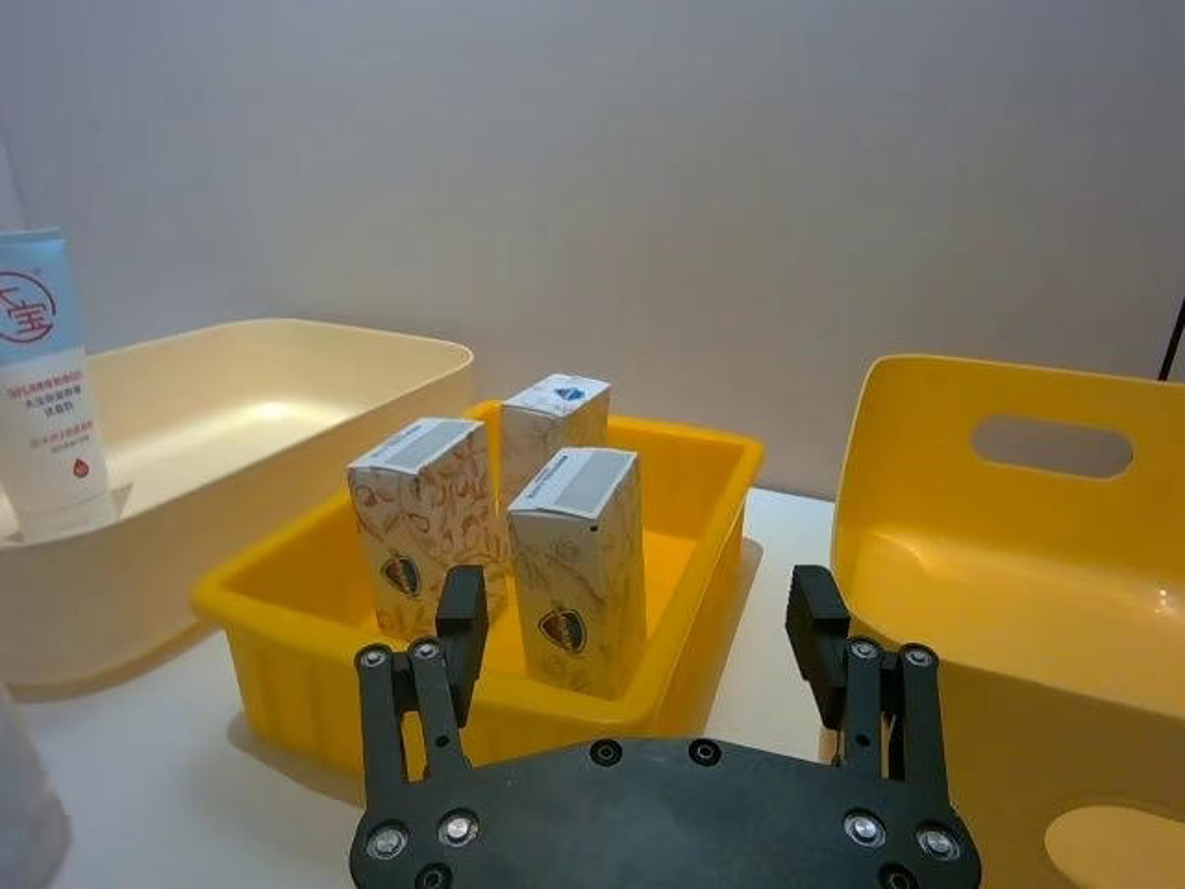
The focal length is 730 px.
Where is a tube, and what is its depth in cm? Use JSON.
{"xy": [50, 445], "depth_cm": 40.1}
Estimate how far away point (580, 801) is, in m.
0.115
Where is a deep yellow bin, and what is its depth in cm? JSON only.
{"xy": [310, 680], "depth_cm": 25.9}
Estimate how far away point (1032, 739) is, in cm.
16.8
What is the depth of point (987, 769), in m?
0.176
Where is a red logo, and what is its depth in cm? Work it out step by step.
Pixel: (26, 304)
Edge pixels: (27, 276), (27, 341)
Size in the image = 341 − 276 = 65 px
Real size ≈ 3.5 cm
Depth = focal length × real size ÷ size in the image = 730 × 3.5 ÷ 65 = 39.3 cm
